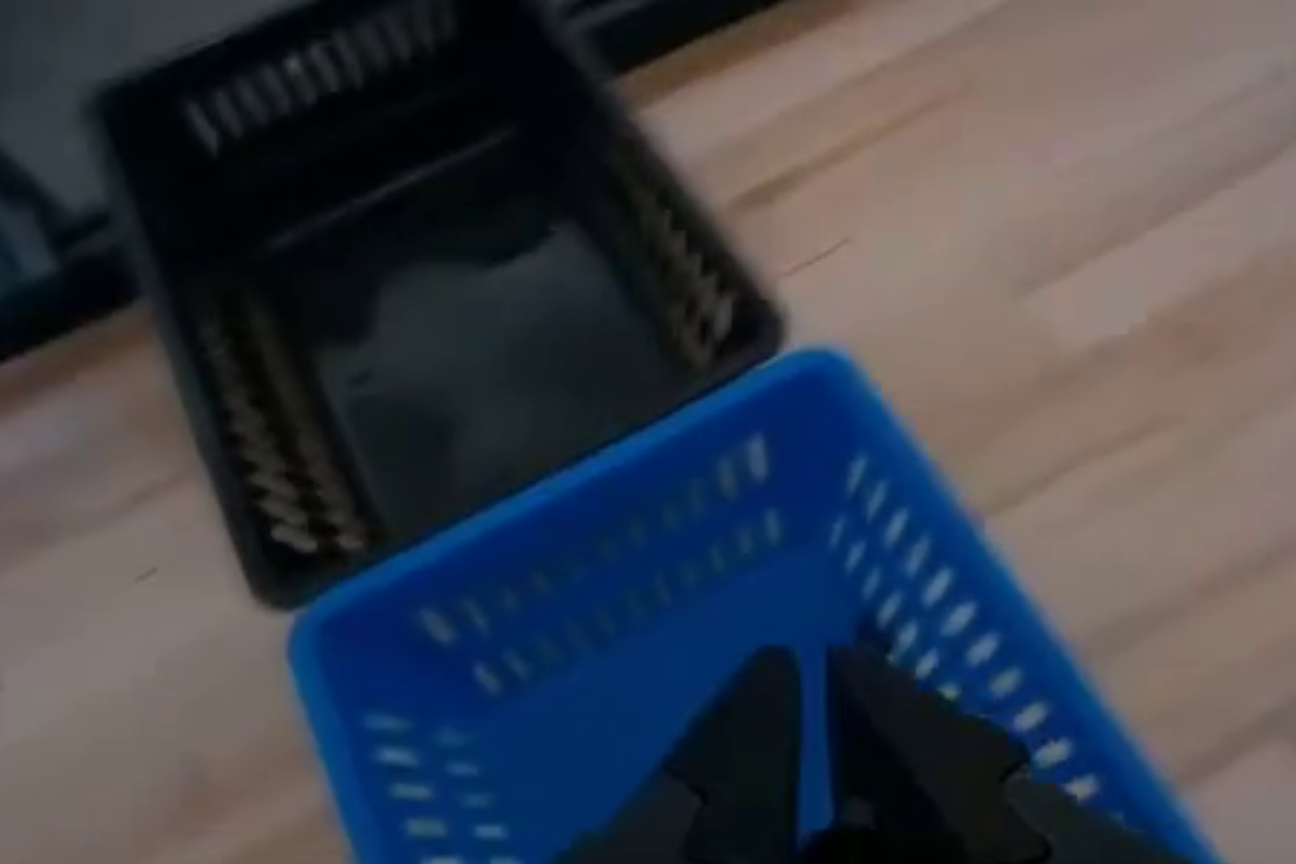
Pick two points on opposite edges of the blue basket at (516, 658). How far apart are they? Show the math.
Physical span ≈ 12.4 cm
Edge pixels: (300, 618), (1031, 608)
Span in the image = √((1031 − 300)² + (618 − 608)²) = 731 px
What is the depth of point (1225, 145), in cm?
26.1
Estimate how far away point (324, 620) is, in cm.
16.1
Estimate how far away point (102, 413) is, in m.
0.252
